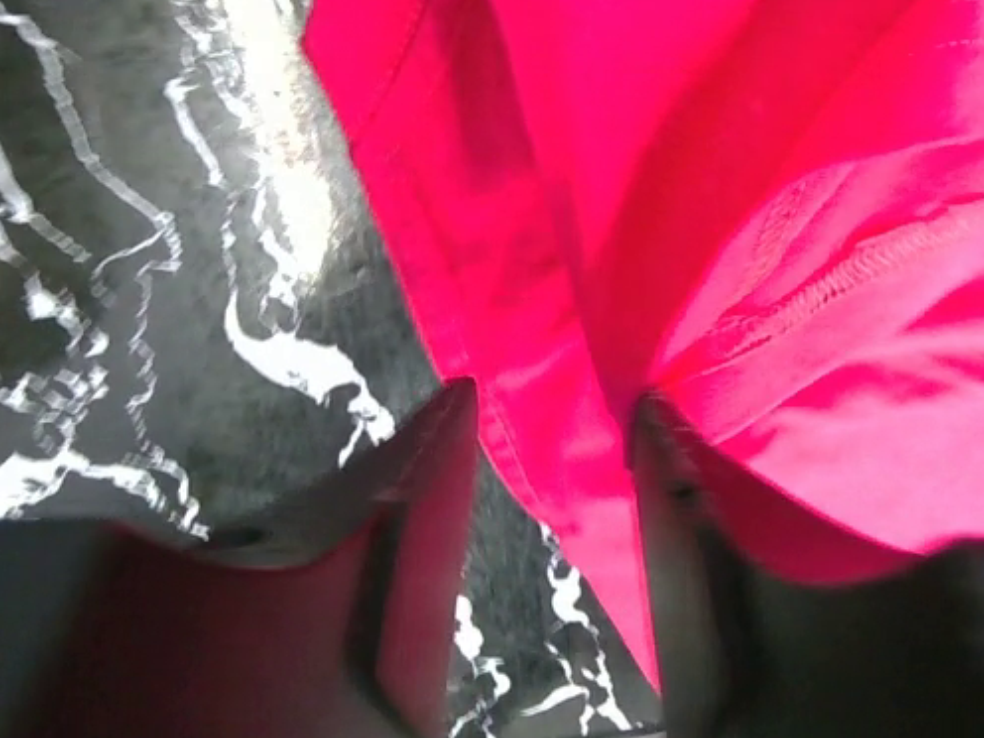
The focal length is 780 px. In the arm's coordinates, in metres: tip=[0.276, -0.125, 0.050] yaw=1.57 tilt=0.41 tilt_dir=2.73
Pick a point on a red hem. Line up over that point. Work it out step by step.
Red hem: at (580, 473)
Where the gripper would land: (528, 313)
Offset right in the picture ~ 0.013 m
Offset up in the picture ~ -0.047 m
Picture right, in the arm's axes = (cos(yaw), sin(yaw)) = (cos(1.57), sin(1.57)) = (0.001, 1.000)
Picture up, in the arm's axes = (-sin(yaw), cos(yaw)) = (-1.000, 0.001)
Move = offset right * picture right + offset up * picture up = 0.013 * (0.001, 1.000) + (-0.047) * (-1.000, 0.001) = (0.047, 0.013) m
Target = tip + move = (0.276, -0.125) + (0.047, 0.013) = (0.323, -0.112) m
Length of the move = sqrt(0.047**2 + 0.013**2) = 0.049 m
Lined up to begin with (within 0.02 m)? 0.049 >= 0.02, so no
